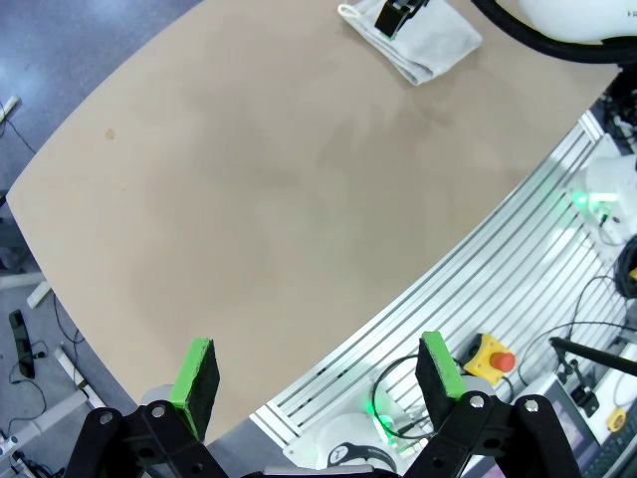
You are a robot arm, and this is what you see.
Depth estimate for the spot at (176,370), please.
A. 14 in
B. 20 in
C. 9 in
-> B
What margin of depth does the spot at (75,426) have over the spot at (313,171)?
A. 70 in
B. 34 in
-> B
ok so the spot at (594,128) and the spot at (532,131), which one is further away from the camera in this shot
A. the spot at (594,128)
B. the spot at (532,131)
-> A
